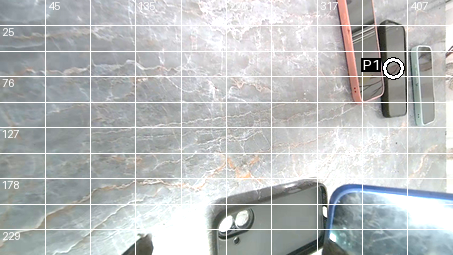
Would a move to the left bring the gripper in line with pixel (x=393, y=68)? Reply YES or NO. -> NO
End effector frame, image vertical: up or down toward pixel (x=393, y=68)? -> Up
